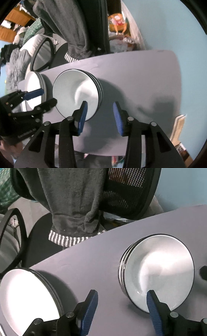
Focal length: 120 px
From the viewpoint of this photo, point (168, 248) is 153 millimetres away.
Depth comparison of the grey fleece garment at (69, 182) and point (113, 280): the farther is the grey fleece garment at (69, 182).
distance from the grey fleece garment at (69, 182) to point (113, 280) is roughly 278 millimetres
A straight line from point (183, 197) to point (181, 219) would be 225 millimetres long.
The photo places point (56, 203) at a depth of 364 millimetres.
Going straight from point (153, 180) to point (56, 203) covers 321 millimetres.
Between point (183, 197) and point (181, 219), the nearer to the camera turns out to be point (181, 219).
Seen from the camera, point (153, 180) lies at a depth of 177 millimetres.
